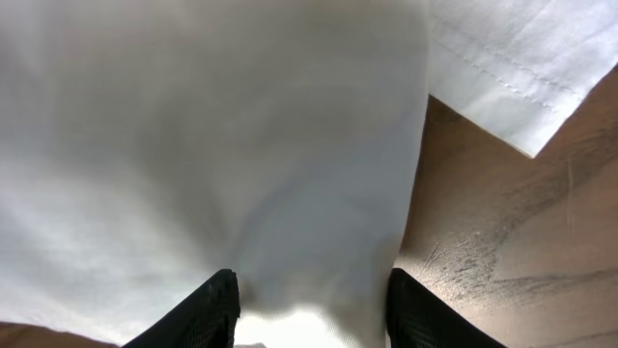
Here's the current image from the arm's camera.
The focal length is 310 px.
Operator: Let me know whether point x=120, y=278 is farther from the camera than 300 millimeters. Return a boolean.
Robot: False
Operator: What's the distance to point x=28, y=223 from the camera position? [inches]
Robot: ~5.6 inches.
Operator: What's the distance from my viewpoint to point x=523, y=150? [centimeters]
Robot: ~9.8 centimeters.
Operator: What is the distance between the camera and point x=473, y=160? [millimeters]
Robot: ~104 millimeters.
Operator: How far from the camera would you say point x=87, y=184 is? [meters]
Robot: ~0.135 meters.
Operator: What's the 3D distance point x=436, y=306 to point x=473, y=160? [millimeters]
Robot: ~56 millimeters.
